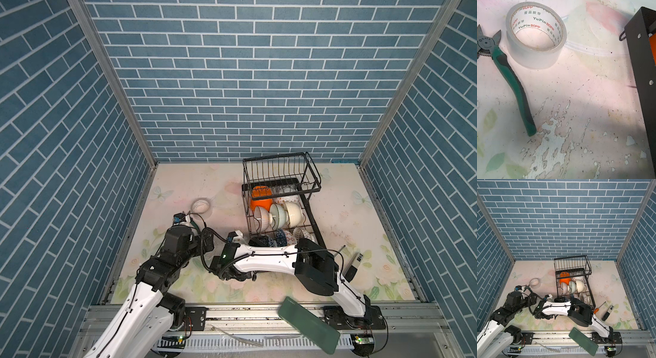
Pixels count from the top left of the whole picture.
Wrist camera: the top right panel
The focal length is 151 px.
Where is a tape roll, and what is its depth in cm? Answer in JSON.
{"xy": [531, 58], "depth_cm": 23.2}
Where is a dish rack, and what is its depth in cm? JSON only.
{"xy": [648, 82], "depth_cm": 27.5}
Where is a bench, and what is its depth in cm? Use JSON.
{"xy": [574, 103], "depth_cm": 26.9}
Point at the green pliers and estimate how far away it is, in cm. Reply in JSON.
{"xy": [484, 44], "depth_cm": 23.0}
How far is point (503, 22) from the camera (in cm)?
27.0
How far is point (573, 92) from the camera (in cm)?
27.6
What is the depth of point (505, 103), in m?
0.229
